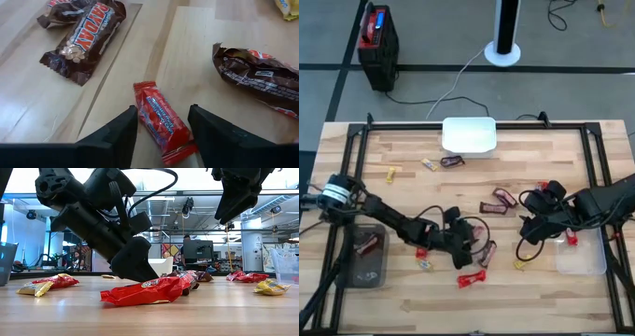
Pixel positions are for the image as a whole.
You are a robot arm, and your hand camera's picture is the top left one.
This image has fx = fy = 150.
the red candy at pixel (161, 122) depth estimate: 4 inches
